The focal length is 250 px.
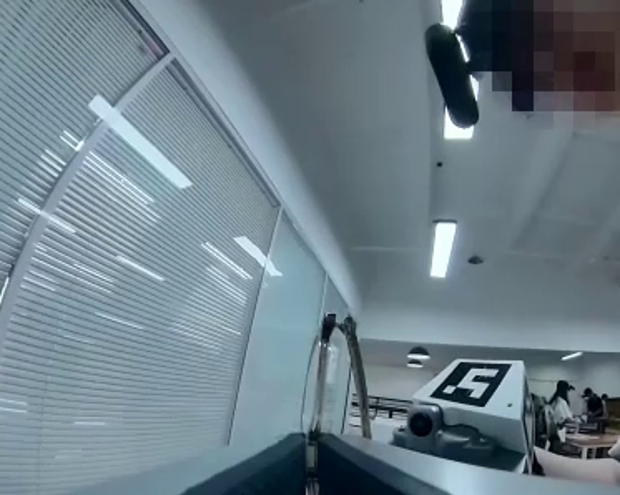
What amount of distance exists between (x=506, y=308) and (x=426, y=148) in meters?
2.935

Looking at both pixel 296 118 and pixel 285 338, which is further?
pixel 296 118

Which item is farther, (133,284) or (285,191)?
(285,191)

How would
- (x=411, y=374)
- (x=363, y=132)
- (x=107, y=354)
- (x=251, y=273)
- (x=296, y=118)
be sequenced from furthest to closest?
(x=411, y=374), (x=363, y=132), (x=296, y=118), (x=251, y=273), (x=107, y=354)

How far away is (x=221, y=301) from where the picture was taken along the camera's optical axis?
116.9cm

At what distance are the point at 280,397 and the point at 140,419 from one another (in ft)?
3.635

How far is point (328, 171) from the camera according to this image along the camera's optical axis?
273.5cm

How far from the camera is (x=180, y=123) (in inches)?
40.13

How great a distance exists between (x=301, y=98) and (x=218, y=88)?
99.9 centimetres

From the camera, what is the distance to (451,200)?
300.2 cm

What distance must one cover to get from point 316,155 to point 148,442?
2.535 meters

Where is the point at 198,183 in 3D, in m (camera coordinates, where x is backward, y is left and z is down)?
(-1.110, 0.497, -0.305)

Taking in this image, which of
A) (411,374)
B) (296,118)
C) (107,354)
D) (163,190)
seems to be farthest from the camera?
(411,374)

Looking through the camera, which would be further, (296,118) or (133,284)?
(296,118)

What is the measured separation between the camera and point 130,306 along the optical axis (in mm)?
736

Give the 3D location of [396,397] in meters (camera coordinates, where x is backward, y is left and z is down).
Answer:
(-4.987, -2.086, 3.443)

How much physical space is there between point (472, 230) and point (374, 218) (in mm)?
1448

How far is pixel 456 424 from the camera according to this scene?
0.133m

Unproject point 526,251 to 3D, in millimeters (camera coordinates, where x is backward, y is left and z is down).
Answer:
(-3255, -3324, -114)

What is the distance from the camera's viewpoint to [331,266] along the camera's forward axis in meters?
2.768

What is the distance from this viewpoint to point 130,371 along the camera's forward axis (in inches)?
26.69

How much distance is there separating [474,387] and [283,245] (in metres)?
1.700

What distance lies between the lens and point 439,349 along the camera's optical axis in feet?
12.898
